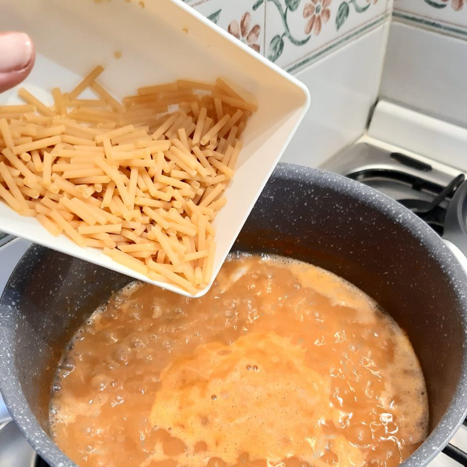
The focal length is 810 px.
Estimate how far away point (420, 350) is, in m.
0.465
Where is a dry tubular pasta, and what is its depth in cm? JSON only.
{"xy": [37, 145], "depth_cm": 37.3}
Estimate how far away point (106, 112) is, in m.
0.399
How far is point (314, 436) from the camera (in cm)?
42.9
